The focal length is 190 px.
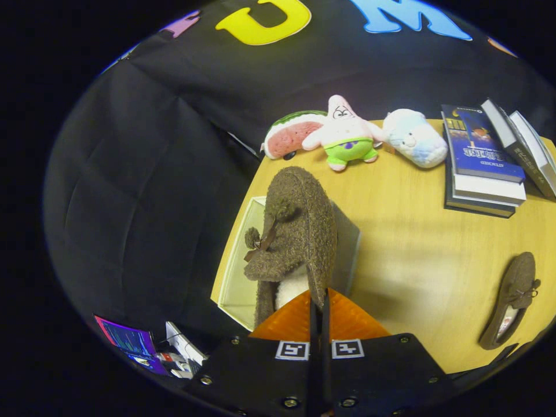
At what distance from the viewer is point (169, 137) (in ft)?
2.640

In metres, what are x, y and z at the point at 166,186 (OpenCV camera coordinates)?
(-0.560, -0.128, 0.823)

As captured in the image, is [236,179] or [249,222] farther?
[236,179]

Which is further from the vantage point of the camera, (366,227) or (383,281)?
(366,227)

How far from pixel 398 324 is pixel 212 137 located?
1.189 m

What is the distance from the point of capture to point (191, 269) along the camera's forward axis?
885 mm

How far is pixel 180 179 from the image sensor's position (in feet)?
2.874

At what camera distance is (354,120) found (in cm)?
41.5

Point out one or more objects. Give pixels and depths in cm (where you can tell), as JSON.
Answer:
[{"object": "pale blue-white plush", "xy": [415, 137], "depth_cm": 30.4}, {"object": "pink starfish plush", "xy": [347, 134], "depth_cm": 40.6}, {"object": "brown fuzzy slipper", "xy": [296, 231]}, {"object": "clear storage box", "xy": [242, 284]}, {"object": "watermelon plush", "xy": [290, 134], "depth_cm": 56.6}, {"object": "round wooden desk", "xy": [422, 255], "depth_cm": 27.9}]

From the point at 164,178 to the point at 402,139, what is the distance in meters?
0.966

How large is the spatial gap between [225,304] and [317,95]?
788 millimetres

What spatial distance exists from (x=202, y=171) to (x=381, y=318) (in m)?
1.032

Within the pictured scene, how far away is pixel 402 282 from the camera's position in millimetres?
281

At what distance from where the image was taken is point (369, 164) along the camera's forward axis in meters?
0.454

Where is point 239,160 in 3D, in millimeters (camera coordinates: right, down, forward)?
(-246, -333, 1125)

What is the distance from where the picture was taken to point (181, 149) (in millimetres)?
861

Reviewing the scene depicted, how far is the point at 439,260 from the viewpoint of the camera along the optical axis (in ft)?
0.825

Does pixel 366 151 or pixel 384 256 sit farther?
pixel 366 151
